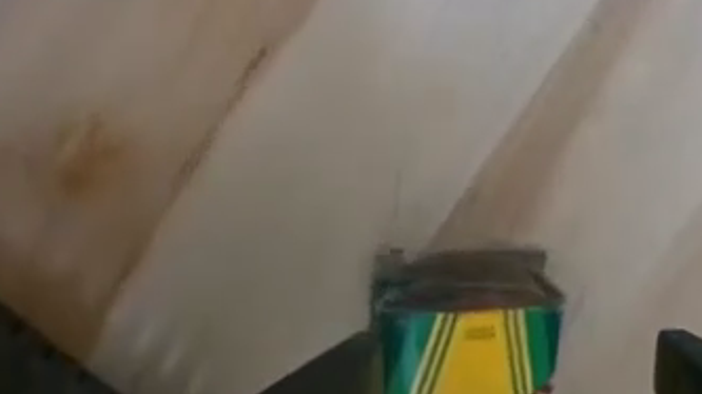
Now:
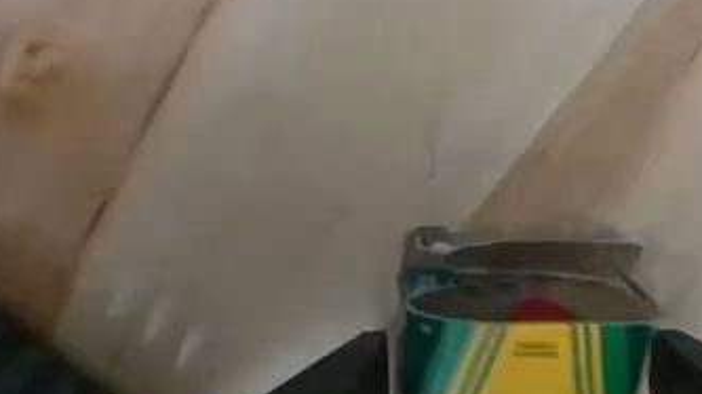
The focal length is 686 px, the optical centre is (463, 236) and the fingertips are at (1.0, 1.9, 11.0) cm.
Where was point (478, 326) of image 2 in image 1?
[436, 316]
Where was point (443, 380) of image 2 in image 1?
[412, 364]
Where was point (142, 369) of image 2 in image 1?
[159, 391]
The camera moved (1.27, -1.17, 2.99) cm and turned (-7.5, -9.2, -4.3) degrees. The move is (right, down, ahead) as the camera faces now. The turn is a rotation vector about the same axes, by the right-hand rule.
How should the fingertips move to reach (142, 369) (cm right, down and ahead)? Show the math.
Same point in image 1: (159, 391)
Lens distortion: small
Corrected for the turn = (159, 391) rotated by (7.5, 9.2, 4.3) degrees = (281, 275)
Shift in x = 281 − 142 = 139 px
Pixels from centre = 281 − 463 = -182 px
Depth = (focal length × move right − pixels from centre × move ahead) ÷ shift = (686 × 1.27 − (-182) × 2.99) ÷ 139 = (871.22 − (-544.18)) ÷ 139 = 1415.4 ÷ 139 = 10.2 cm
Right of the camera = (x − centre x) × depth ÷ focal length = (142 − 463) × 10.2 ÷ 686 = -4.8 cm
Down from the camera = (y − centre y) × depth ÷ focal length = (369 − 236) × 10.2 ÷ 686 = 2.0 cm
From the fingertips = (right, down, depth) − fingertips = (-4.8, 2.0, 10.2) − (1.0, 1.9, 11.0) = (-5.8, 0.1, -0.8) cm
Is that point where the fingertips would close? no
